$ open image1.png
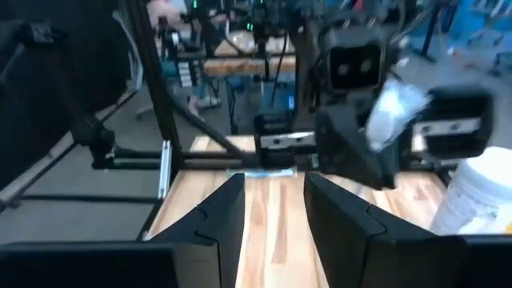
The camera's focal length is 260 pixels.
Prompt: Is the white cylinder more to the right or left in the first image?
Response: right

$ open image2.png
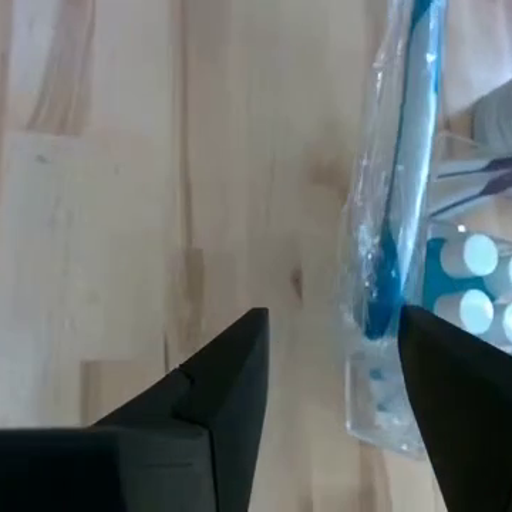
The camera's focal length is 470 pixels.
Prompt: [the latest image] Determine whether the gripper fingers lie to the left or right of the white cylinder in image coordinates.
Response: left

